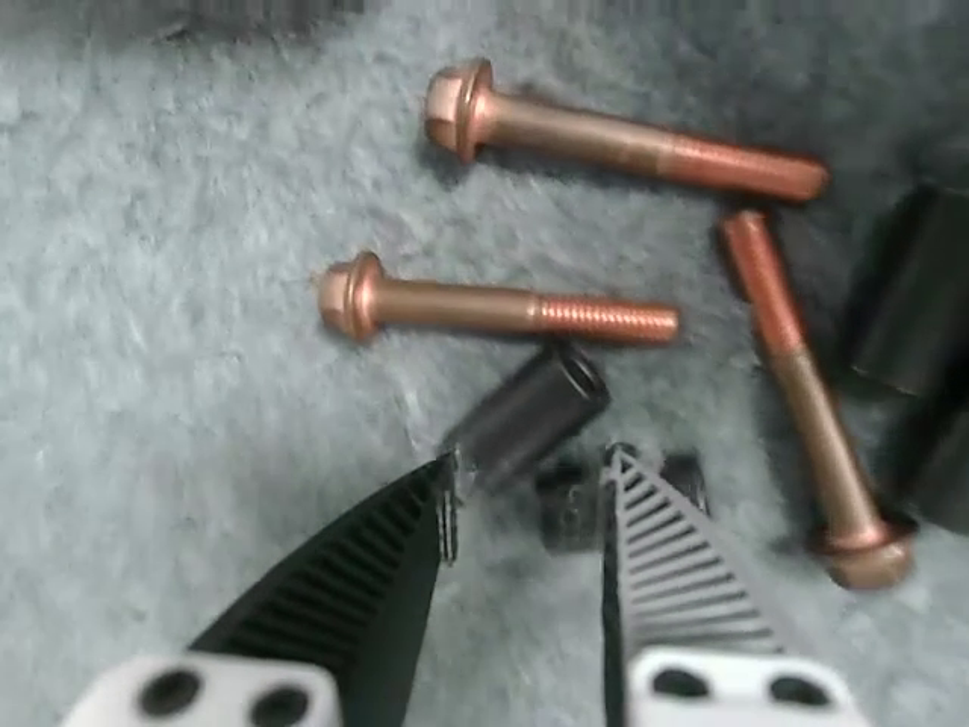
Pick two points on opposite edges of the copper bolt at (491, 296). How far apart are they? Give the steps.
Physical size ≈ 6.1 cm
Edge pixels: (318, 295), (609, 298)
Apparent size = √((609 - 318)² + (298 - 295)²) = 291 px
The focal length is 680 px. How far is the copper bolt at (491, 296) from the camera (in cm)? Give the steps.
Depth = focal length · physical size / apparent size = 680 · 6.1 / 291 = 14.3 cm
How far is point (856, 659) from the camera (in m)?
0.14
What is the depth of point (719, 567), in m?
0.09
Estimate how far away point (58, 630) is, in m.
0.21
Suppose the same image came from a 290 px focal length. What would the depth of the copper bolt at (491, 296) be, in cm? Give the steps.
Depth = focal length · physical size / apparent size = 290 · 6.1 / 291 = 6.1 cm
